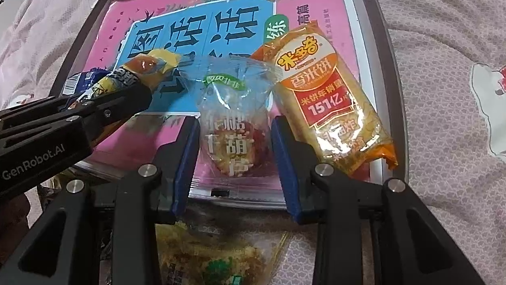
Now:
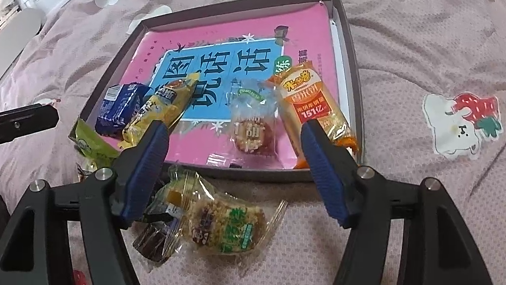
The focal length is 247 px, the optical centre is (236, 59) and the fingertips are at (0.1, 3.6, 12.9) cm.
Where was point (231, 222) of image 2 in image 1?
[210, 278]
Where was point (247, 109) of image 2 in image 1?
[222, 109]
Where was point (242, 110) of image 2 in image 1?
[215, 109]
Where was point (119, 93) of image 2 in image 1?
[77, 84]
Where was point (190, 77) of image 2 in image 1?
[156, 55]
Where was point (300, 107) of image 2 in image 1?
[306, 98]
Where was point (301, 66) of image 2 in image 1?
[303, 29]
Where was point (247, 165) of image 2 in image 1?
[236, 190]
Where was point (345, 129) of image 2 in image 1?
[379, 133]
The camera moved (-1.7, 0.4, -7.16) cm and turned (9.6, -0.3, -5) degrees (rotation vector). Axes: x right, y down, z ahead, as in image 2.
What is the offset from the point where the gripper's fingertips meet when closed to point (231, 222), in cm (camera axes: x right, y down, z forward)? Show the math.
Match in image 1: (210, 278)
Lens distortion: too large to triangulate
Depth by eye ≈ 13.1 cm
Right of the camera ≈ -0.3 cm
Down from the camera ≈ 10.3 cm
From the fingertips = (right, down, depth) − fingertips = (-0.3, 10.3, 13.1) − (0.1, 3.6, 12.9) = (-0.4, 6.7, 0.2) cm
Between the fingers? no
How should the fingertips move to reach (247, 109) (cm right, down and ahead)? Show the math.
Match in image 1: (222, 109)
Lens distortion: small
Without the rotation = (222, 109) rotated by (-9.6, 0.3, 5) degrees = (216, 152)
Shift in y = 152 − 109 = 43 px
Pixels from centre = 152 − 59 = 93 px
Depth = (focal length × move down − pixels from centre × move ahead) ÷ shift = (247 × 0.4 − 93 × (-7.16)) ÷ 43 = (98.8 − (-665.88)) ÷ 43 = 764.68 ÷ 43 = 17.8 cm
Right of the camera = (x − centre x) × depth ÷ focal length = (247 − 236) × 17.8 ÷ 247 = 0.8 cm
Down from the camera = (y − centre y) × depth ÷ focal length = (109 − 59) × 17.8 ÷ 247 = 3.6 cm
From the fingertips = (right, down, depth) − fingertips = (0.8, 3.6, 17.8) − (0.1, 3.6, 12.9) = (0.7, 0.0, 4.9) cm
Between the fingers? no
